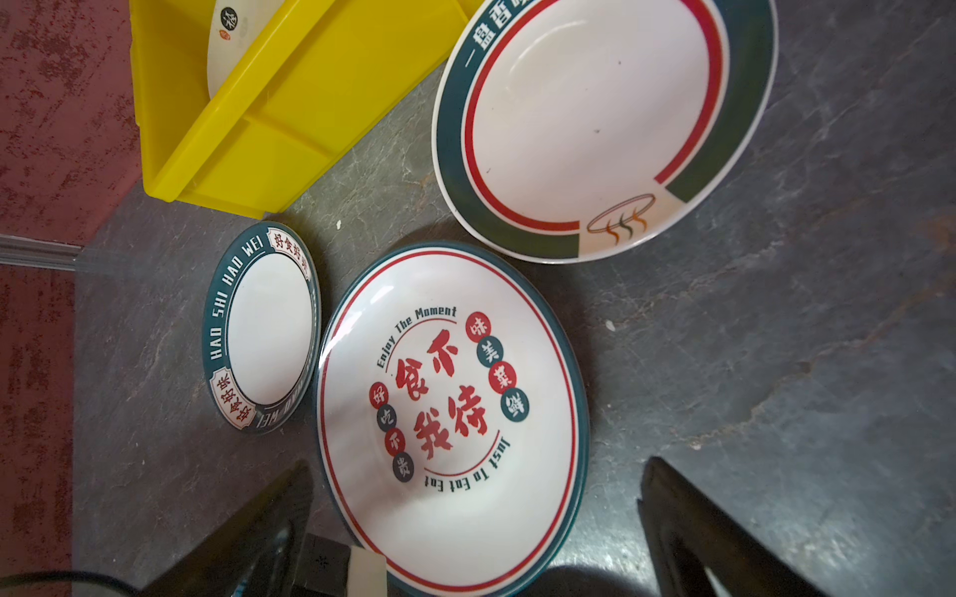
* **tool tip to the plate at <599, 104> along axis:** 6 inches
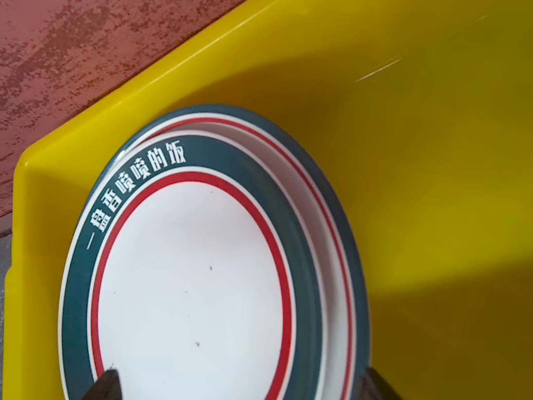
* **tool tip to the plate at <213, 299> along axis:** 3 inches
